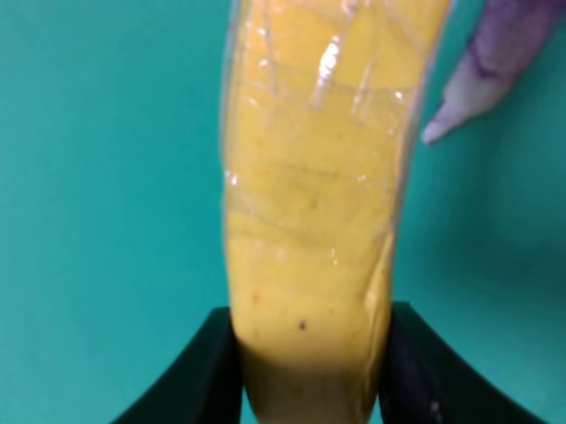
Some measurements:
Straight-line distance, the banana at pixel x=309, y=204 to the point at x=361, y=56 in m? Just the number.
0.028
